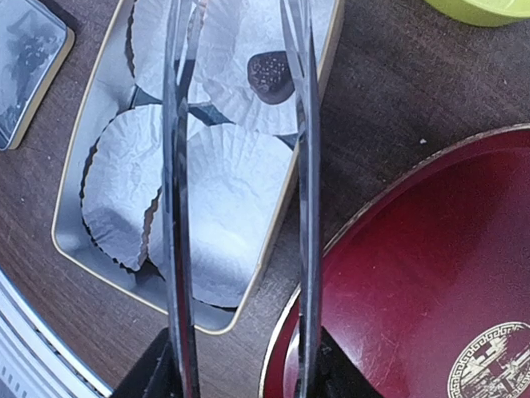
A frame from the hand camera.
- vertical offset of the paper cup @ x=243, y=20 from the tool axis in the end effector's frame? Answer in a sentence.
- Move the gripper 87 mm up.
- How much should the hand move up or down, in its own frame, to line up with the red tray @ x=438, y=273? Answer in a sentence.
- Move 34 mm down.
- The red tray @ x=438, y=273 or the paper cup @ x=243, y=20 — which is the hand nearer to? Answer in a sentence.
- It would be the red tray.
